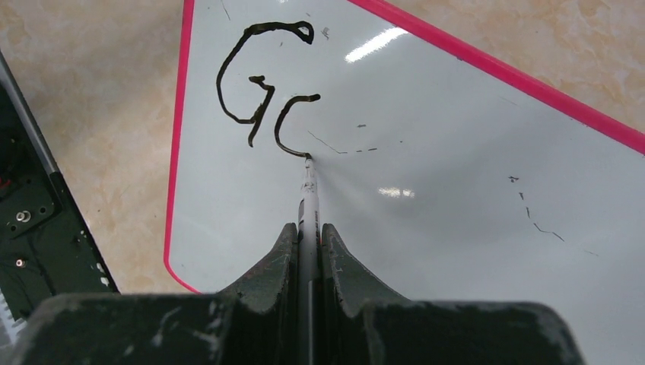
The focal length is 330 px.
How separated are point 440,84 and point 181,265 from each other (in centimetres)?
28.6

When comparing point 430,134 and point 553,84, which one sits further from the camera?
point 553,84

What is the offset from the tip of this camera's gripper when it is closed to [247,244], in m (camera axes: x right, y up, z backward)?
(-0.057, -0.027, -0.115)

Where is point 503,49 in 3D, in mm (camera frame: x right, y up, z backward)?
(202, 152, -364)

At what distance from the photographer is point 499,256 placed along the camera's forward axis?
0.174 meters

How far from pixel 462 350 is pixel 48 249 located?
486 mm

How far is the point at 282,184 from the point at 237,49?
0.082 m

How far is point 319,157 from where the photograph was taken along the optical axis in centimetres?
18.7

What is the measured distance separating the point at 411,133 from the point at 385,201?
1.79 inches

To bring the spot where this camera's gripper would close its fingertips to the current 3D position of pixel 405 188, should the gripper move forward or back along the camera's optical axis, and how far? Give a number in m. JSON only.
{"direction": "forward", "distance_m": 0.028}

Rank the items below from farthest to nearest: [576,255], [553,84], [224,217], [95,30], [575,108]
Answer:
[95,30] > [553,84] > [224,217] > [576,255] > [575,108]

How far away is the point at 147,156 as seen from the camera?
15.14 inches

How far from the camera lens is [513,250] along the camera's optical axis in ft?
0.554

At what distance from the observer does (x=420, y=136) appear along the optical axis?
15.8cm

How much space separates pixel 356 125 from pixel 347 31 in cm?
4.4

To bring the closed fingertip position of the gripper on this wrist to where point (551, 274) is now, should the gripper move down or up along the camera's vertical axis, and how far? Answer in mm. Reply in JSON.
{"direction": "down", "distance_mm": 25}

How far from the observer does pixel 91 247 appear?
37.9cm

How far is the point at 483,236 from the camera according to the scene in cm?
17.2

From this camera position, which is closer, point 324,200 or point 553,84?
point 324,200

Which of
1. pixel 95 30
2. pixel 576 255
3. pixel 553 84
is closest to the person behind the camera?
pixel 576 255

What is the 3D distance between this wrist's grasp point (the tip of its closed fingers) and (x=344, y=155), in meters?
0.051

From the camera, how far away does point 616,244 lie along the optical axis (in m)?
0.149

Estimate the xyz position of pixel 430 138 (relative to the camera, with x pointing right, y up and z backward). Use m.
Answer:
(0.051, 0.022, -0.156)

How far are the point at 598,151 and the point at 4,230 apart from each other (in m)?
0.544

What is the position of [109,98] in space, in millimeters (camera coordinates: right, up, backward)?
(-259, 105, -396)

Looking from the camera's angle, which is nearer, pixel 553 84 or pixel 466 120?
pixel 466 120

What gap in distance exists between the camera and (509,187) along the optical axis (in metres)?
0.153
